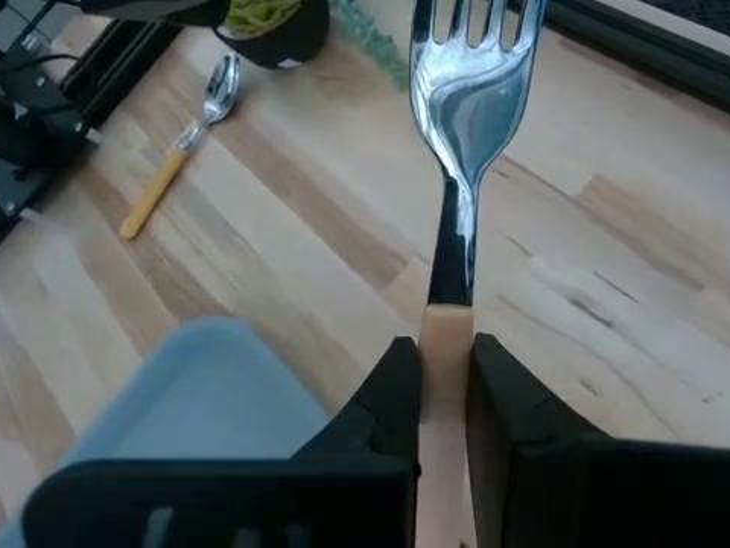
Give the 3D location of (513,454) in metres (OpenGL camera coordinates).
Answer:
(0.019, -0.022, -0.061)

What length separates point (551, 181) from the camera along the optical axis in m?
0.326

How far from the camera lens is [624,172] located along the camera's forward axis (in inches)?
12.18

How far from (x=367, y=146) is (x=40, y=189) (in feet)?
1.191

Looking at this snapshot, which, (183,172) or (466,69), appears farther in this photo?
(183,172)

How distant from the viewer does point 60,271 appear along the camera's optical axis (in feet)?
1.605

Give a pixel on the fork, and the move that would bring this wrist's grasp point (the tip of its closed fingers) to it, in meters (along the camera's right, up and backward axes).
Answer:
[467, 107], offset (0.008, 0.053, 0.008)

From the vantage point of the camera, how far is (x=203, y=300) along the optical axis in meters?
0.410

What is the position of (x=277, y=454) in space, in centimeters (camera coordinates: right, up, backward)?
(-6.1, -12.6, -34.3)

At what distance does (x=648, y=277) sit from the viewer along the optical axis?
28.7 centimetres

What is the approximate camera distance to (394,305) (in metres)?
0.345

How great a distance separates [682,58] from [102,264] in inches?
19.47

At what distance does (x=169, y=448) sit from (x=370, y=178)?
0.258m

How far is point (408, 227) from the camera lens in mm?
358

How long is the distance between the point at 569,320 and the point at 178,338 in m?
0.280

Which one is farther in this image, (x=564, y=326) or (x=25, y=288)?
(x=25, y=288)

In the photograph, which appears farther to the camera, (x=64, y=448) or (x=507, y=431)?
(x=64, y=448)

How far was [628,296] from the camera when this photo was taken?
11.34 inches
